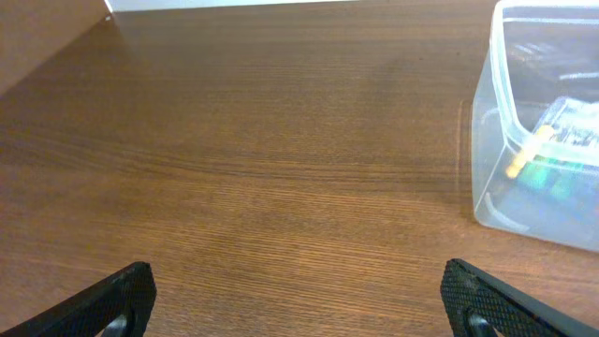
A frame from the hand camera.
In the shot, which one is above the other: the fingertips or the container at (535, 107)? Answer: The container at (535, 107)
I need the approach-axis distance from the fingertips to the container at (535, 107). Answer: Roughly 0.237 m
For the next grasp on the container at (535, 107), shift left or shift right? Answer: Right
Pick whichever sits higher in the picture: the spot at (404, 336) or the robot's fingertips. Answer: The robot's fingertips
